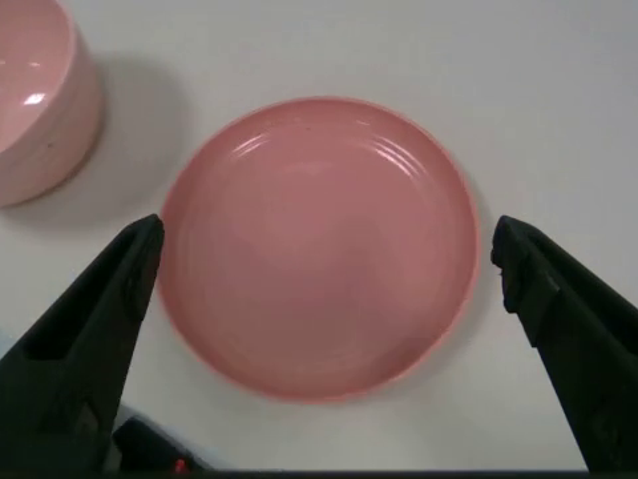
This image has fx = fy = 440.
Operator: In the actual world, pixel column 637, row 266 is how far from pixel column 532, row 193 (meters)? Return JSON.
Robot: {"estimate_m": 0.061}
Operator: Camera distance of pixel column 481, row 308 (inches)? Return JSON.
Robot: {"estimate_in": 8.7}
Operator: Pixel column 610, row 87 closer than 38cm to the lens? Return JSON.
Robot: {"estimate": true}
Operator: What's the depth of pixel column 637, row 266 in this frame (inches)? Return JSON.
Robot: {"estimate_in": 8.7}
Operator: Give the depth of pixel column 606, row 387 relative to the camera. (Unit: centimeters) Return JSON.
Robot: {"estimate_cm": 8.0}
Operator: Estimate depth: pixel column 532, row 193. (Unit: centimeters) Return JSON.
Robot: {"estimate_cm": 24.3}
